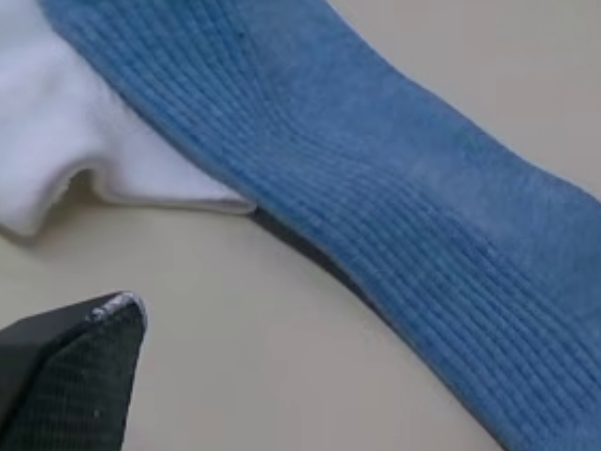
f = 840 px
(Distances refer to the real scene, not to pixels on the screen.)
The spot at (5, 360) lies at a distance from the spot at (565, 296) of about 0.14 metres.
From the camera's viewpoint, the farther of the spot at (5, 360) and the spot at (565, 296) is the spot at (565, 296).
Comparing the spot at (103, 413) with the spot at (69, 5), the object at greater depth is the spot at (69, 5).
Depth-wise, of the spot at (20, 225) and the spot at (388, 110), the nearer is the spot at (20, 225).
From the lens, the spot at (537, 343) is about 0.18 metres away.
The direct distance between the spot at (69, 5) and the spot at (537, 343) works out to 0.13 metres.
